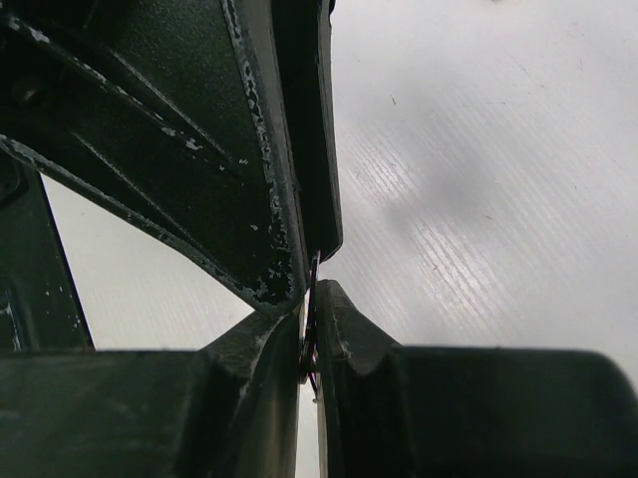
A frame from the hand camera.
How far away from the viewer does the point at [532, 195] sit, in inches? 9.7
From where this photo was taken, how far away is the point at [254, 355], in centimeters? 7.4
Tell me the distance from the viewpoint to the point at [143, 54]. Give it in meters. 0.079
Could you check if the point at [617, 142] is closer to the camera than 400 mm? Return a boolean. True
